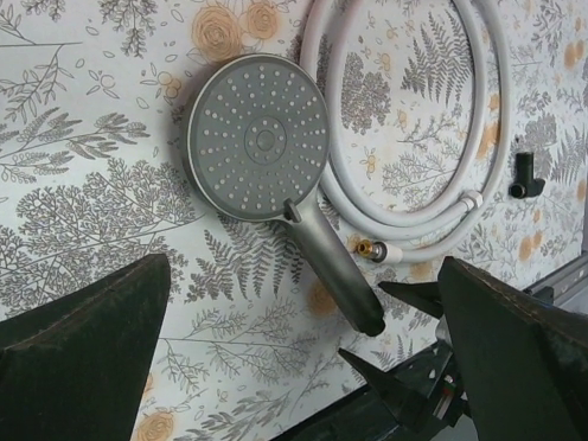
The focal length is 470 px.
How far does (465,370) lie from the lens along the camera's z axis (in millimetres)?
125

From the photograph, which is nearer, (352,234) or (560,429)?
(560,429)

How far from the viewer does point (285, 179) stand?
1.132 ft

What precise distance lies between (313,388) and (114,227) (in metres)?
0.243

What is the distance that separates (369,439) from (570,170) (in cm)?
55.1

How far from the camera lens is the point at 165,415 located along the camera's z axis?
341mm

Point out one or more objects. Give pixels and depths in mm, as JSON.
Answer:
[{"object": "small black clip", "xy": [526, 174], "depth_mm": 612}]

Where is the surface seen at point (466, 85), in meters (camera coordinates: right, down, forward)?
(0.198, -0.154, 0.522)

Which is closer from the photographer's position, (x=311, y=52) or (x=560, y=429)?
(x=560, y=429)

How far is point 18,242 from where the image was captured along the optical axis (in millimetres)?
265

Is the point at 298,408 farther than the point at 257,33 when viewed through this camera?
Yes

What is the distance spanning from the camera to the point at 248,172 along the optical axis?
0.326 m

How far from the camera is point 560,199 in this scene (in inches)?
28.96

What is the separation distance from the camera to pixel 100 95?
280mm

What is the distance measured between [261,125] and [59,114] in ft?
0.411

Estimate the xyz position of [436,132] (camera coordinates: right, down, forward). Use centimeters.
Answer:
(15.5, -9.6, 49.8)

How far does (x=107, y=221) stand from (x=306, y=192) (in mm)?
144

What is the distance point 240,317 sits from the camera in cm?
37.0
